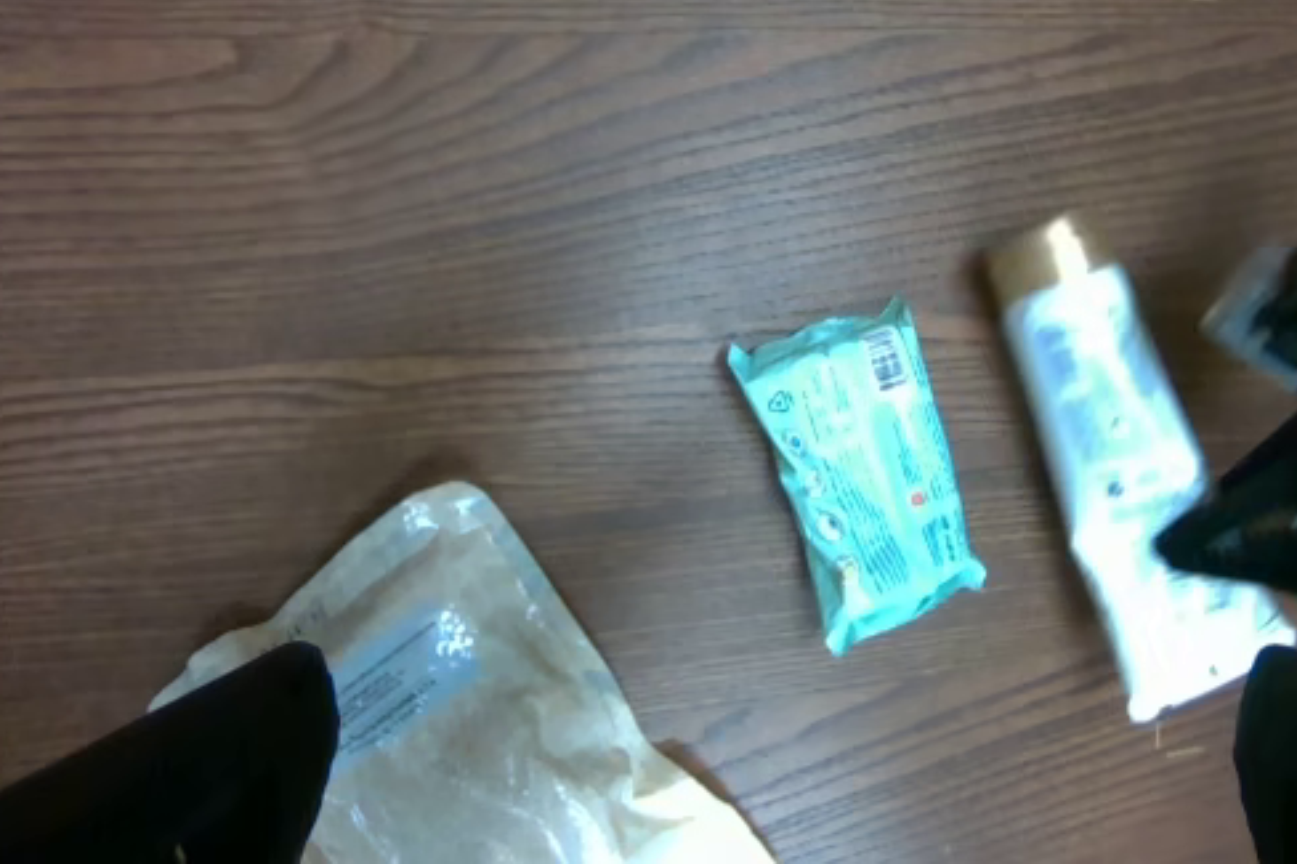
Looking at this picture, how long is the green packet?
a: 24.9 cm b: 6.3 cm c: 12.5 cm d: 49.5 cm

c: 12.5 cm

what is distance of the green packet to the camera
a: 101.7 cm b: 59.2 cm c: 20.1 cm d: 34.5 cm

d: 34.5 cm

What would you say the width of the green packet is?
a: 13.9 cm b: 3.4 cm c: 6.9 cm d: 1.7 cm

c: 6.9 cm

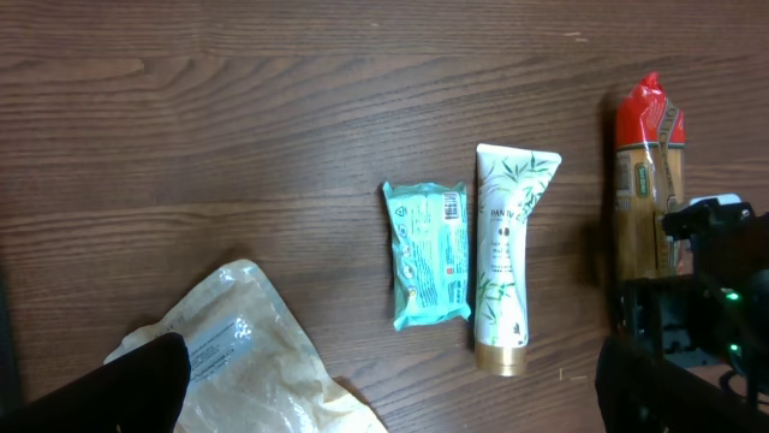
what is distance of the green packet to the camera
a: 34.6 cm b: 21.4 cm

a: 34.6 cm

